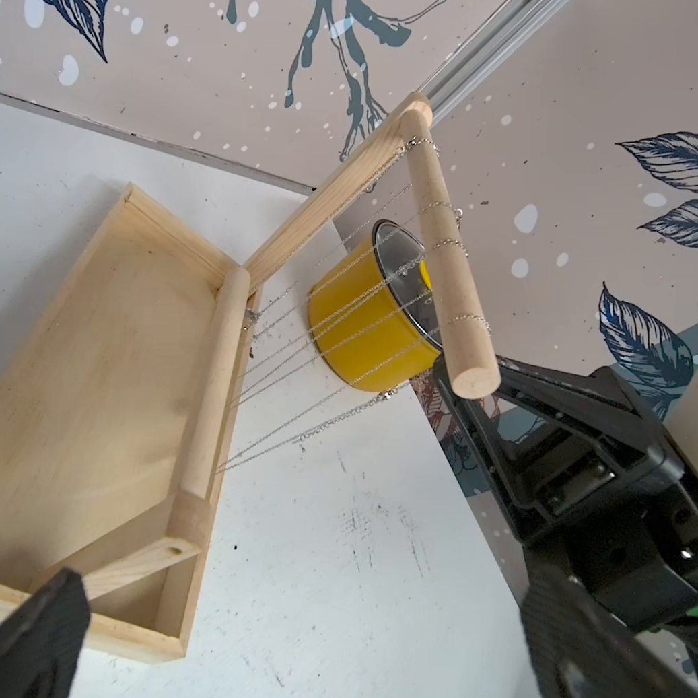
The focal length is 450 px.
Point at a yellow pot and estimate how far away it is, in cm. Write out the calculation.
Pixel: (363, 333)
Edges: (358, 246), (385, 389)
Span in pixels = sqrt((385 - 358)^2 + (389 - 246)^2) = 146 px
Physical span ≈ 16.0 cm
Distance from the camera = focal length * physical span / span in pixels = 450 * 16.0 / 146 = 49.3 cm
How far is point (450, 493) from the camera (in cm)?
59.3
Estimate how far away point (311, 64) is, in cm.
55.7
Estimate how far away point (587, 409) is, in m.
0.177
